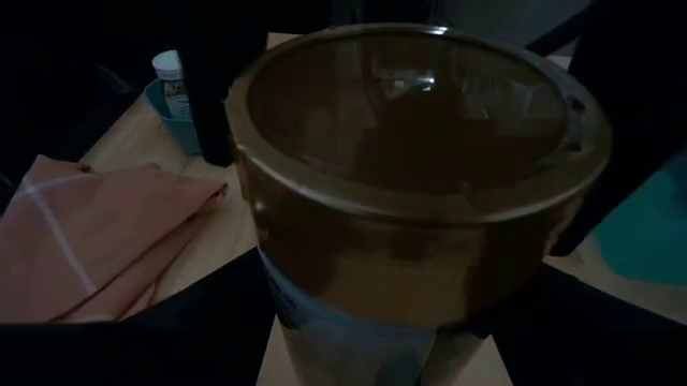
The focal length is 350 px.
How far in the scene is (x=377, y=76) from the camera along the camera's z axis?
7.7cm

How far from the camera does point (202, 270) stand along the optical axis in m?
0.326

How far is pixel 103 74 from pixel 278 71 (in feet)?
1.826

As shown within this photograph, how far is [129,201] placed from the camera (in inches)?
13.17

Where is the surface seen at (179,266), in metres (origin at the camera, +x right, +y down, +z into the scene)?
(-0.157, 0.067, 0.327)

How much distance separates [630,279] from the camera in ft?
1.082

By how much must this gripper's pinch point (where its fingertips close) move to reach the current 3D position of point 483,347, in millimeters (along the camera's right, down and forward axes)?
(103, 106, 174)

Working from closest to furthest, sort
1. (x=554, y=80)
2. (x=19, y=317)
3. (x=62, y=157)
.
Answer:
(x=554, y=80), (x=19, y=317), (x=62, y=157)

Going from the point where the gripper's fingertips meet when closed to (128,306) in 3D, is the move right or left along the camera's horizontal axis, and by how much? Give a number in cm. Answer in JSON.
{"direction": "left", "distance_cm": 19.0}

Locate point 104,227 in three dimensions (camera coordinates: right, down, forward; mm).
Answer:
(-227, 30, 324)

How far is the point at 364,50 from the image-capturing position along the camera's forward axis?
0.076 metres

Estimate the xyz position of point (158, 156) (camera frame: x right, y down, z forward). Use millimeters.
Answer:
(-232, -50, 429)

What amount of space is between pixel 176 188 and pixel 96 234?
8.2 cm

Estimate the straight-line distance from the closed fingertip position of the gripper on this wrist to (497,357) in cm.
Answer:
23.3

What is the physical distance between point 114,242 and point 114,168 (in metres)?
0.141

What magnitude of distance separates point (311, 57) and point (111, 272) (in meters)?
0.310

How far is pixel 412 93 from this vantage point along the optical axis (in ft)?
0.258

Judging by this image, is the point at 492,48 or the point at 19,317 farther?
the point at 19,317

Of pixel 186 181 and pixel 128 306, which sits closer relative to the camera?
pixel 128 306

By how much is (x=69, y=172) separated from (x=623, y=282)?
22.44 inches

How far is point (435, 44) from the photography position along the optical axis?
0.077 meters

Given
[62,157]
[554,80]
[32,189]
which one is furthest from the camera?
[62,157]

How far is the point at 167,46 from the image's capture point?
599 millimetres

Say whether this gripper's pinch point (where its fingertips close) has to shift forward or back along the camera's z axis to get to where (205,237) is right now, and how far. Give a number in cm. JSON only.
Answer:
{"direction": "forward", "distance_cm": 24.1}

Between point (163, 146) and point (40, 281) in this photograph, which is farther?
point (163, 146)

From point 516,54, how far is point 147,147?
1.533ft

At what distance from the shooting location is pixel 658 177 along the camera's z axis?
40.8cm
